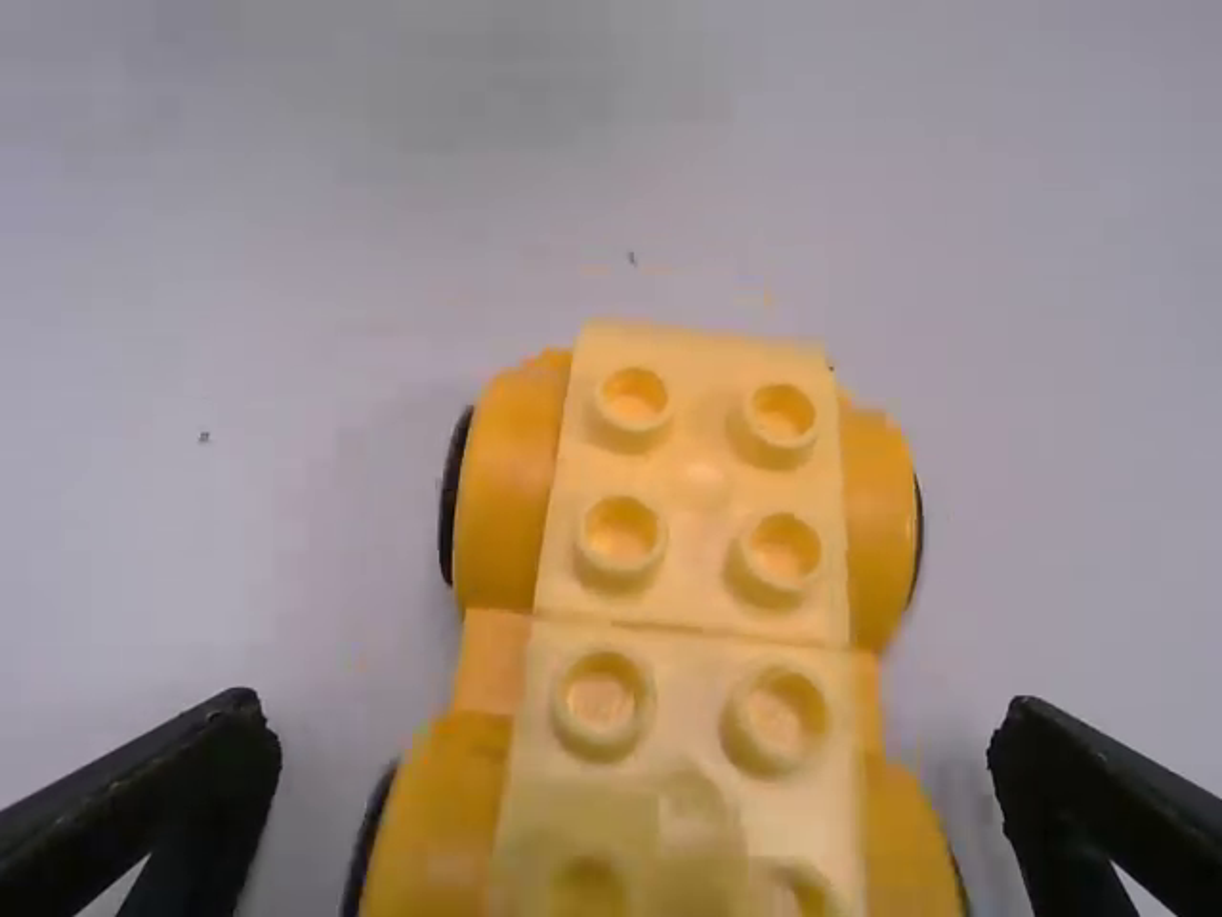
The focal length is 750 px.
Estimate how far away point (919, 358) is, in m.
0.142
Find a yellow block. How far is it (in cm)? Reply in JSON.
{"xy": [694, 511], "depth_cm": 7.8}
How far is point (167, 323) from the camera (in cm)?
13.2
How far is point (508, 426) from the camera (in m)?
0.090
